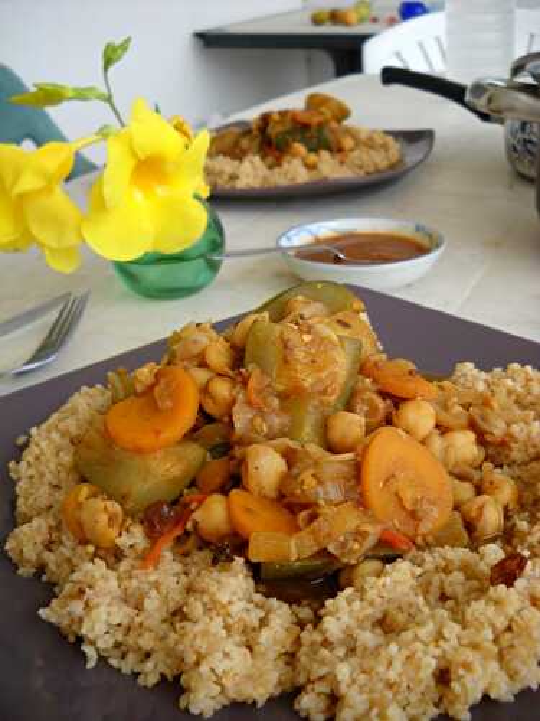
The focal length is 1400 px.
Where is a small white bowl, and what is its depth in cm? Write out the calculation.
Pixel: (369, 270)
Edge pixels: (278, 245), (439, 254)
Span in pixels = sqrt((439 - 278)^2 + (254 - 245)^2) = 161 px
Real span: about 10.9 cm
Depth = focal length * real span / span in pixels = 1400 * 10.9 / 161 = 94.8 cm
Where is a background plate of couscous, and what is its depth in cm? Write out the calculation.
Pixel: (321, 176)
Edge pixels: (212, 185), (431, 150)
Span in pixels = sqrt((431 - 212)^2 + (185 - 150)^2) = 222 px
Real span: about 17.9 cm
Depth = focal length * real span / span in pixels = 1400 * 17.9 / 222 = 112.9 cm
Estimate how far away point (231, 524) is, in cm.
68.1
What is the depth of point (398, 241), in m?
0.988
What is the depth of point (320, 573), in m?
0.673
